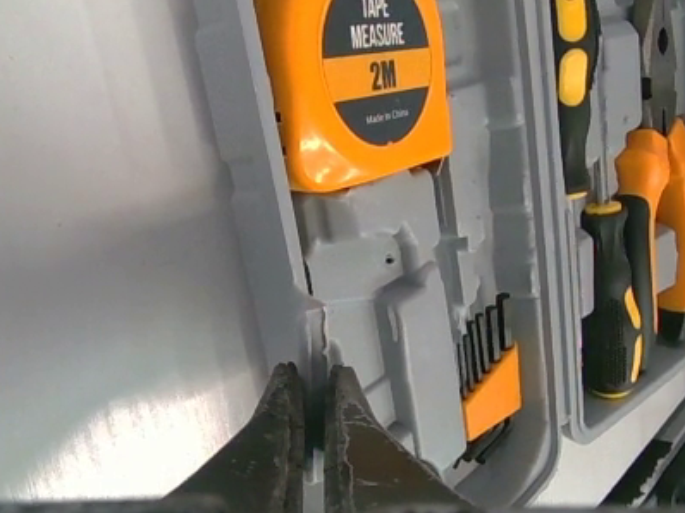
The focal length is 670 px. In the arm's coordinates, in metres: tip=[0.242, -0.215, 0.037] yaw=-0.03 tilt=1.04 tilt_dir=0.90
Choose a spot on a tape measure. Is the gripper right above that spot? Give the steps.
Tape measure: pixel (346, 6)
Spot straight below the gripper: (230, 364)
Offset right in the image ≈ 0.012 m
Offset up in the image ≈ 0.084 m
Image right, in the arm's axes = (cos(yaw), sin(yaw)) = (cos(-0.03), sin(-0.03)) = (1.000, -0.030)
Image up, in the arm's axes = (-sin(yaw), cos(yaw)) = (0.030, 1.000)
Move = offset right × image right + offset up × image up = 0.012 × (1.000, -0.030) + 0.084 × (0.030, 1.000) = (0.015, 0.084) m
Goal = tip + move = (0.242, -0.215) + (0.015, 0.084) = (0.257, -0.131) m
Distance to move = √(0.015² + 0.084²) = 0.085 m
Lined up (within 0.02 m)? 0.085 ≥ 0.02, so no
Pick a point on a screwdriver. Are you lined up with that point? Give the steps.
Screwdriver: pixel (575, 23)
Spot straight below the gripper: (230, 364)
Offset right in the image ≈ 0.127 m
Offset up in the image ≈ 0.104 m
Image right, in the arm's axes = (cos(yaw), sin(yaw)) = (cos(-0.03), sin(-0.03)) = (1.000, -0.030)
Image up, in the arm's axes = (-sin(yaw), cos(yaw)) = (0.030, 1.000)
Move = offset right × image right + offset up × image up = 0.127 × (1.000, -0.030) + 0.104 × (0.030, 1.000) = (0.130, 0.100) m
Goal = tip + move = (0.242, -0.215) + (0.130, 0.100) = (0.372, -0.115) m
Distance to move = √(0.130² + 0.100²) = 0.164 m
Lined up (within 0.02 m)? 0.164 ≥ 0.02, so no
